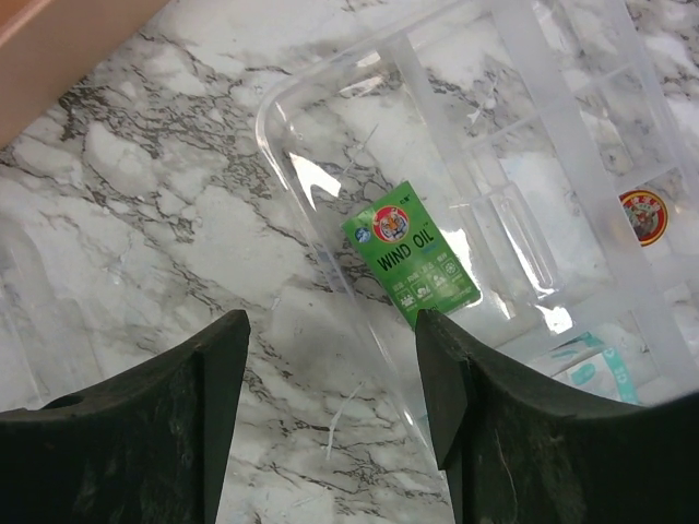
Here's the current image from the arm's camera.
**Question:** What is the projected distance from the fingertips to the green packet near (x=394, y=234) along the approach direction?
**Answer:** Approx. 4.1 centimeters.

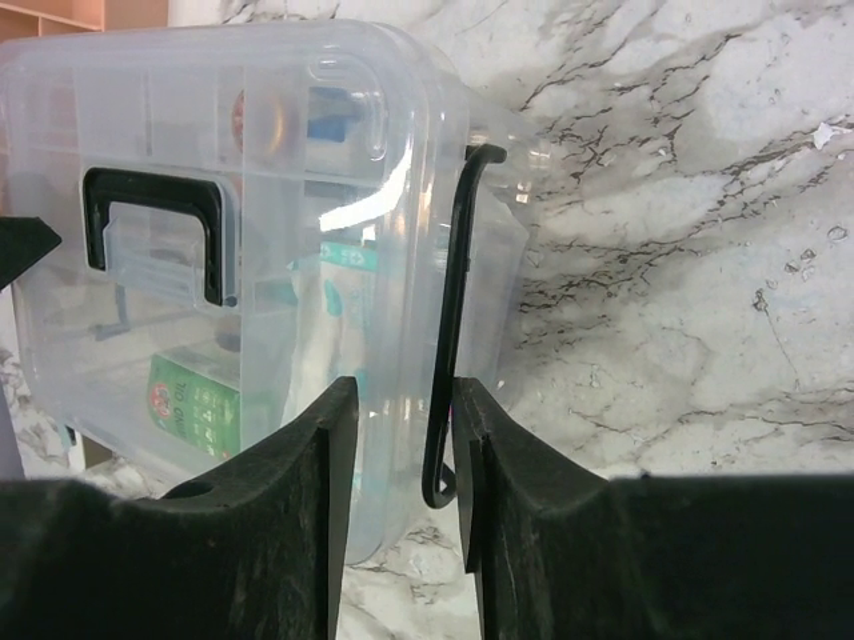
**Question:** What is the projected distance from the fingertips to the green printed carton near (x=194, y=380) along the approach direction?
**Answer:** Approx. 2.9 centimeters.

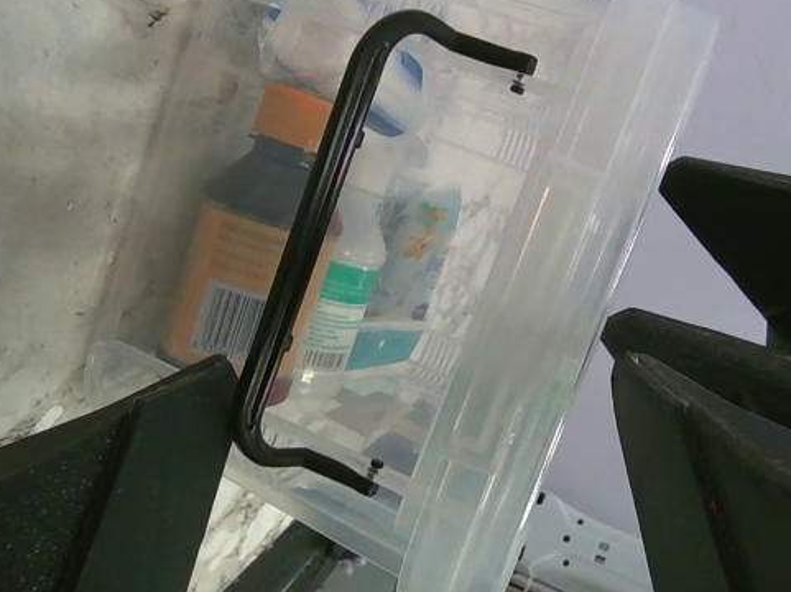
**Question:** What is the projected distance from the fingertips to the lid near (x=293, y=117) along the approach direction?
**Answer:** Approx. 8.4 centimeters.

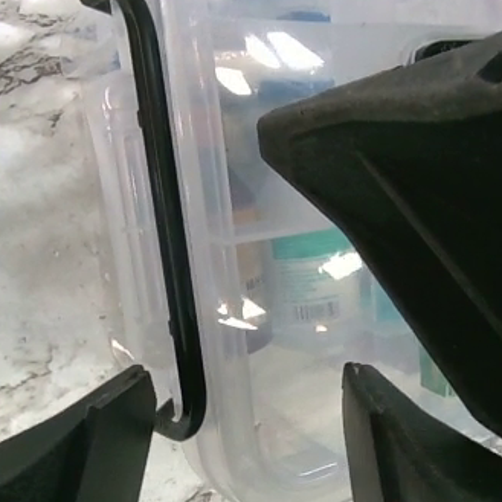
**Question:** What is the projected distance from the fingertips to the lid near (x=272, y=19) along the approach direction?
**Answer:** Approx. 19.0 centimeters.

